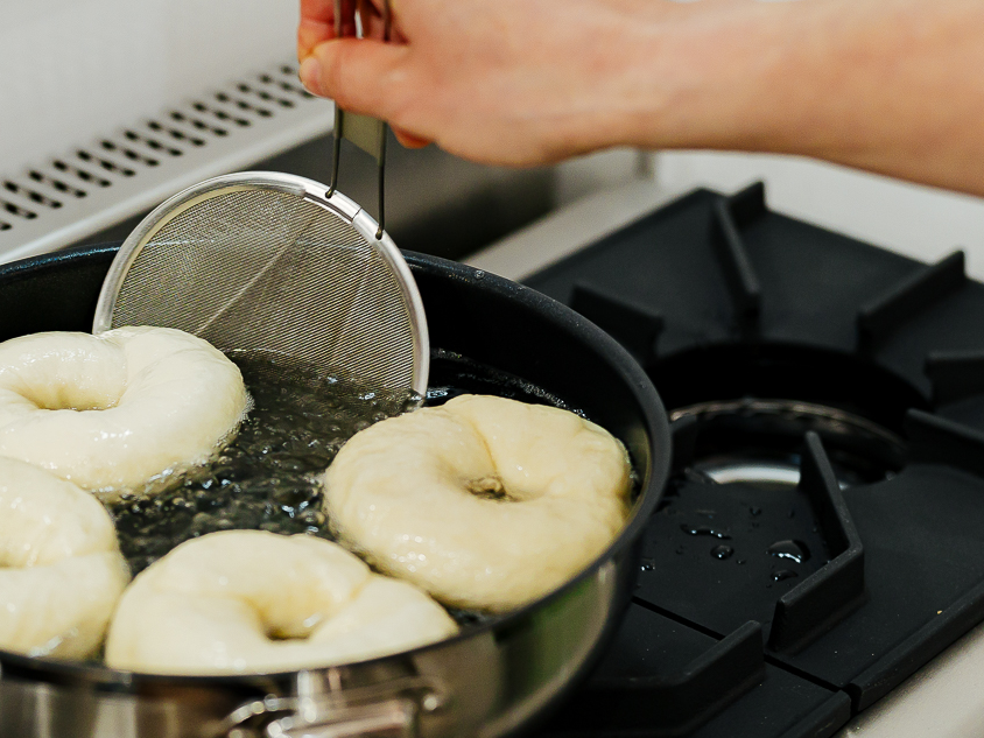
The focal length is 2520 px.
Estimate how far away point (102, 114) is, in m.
1.022
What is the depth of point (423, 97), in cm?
73.8
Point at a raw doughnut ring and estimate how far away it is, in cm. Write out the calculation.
Position in the image: (265, 608)
Endpoints: (118, 611), (440, 608)
Size in pixels = sqrt((440 - 118)^2 + (611 - 608)^2) = 322 px
True size: about 8.9 cm
Depth = focal length * true size / size in pixels = 2520 * 8.9 / 322 = 69.7 cm
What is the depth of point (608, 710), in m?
0.769
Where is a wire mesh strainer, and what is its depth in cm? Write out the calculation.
Position in the image: (281, 264)
Endpoints: (113, 264), (407, 267)
Size in pixels = sqrt((407 - 113)^2 + (267 - 264)^2) = 294 px
True size: about 9.8 cm
Depth = focal length * true size / size in pixels = 2520 * 9.8 / 294 = 84.0 cm
